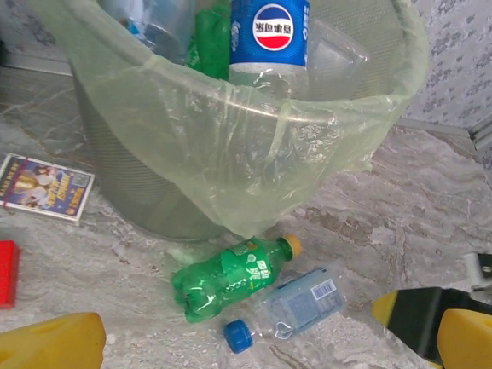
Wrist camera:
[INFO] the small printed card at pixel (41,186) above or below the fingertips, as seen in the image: above
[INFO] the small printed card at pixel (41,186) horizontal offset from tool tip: left: 24.7 centimeters
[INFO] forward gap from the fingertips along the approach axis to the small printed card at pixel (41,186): 26.1 centimeters
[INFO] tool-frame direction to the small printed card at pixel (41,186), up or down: down
